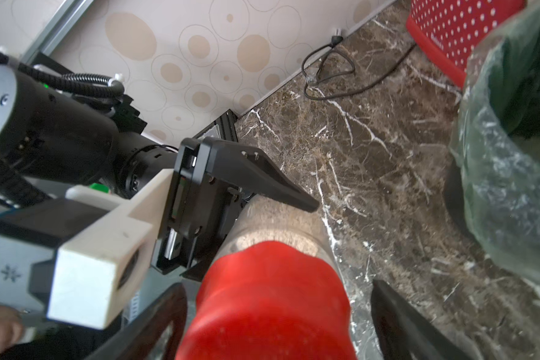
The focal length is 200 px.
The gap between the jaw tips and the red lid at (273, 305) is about 1.3 in.
